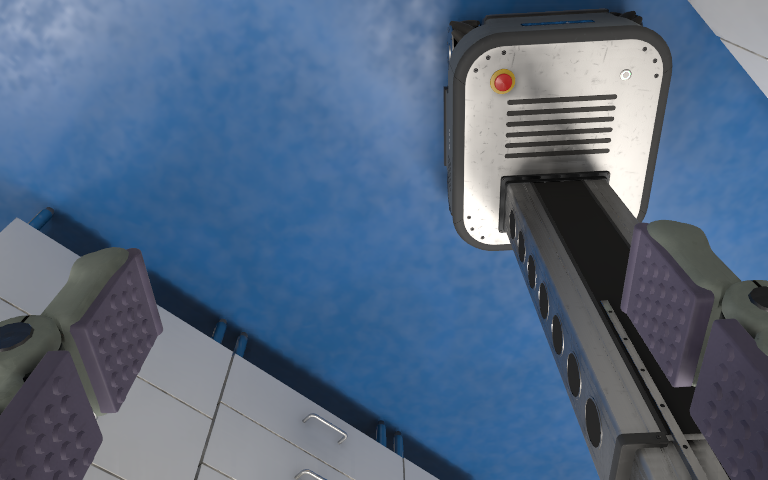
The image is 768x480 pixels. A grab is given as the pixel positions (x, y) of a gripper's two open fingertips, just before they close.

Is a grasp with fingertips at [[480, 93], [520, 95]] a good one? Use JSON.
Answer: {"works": false, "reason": "slips"}

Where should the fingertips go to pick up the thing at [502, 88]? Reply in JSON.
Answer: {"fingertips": [[489, 90], [515, 72]]}

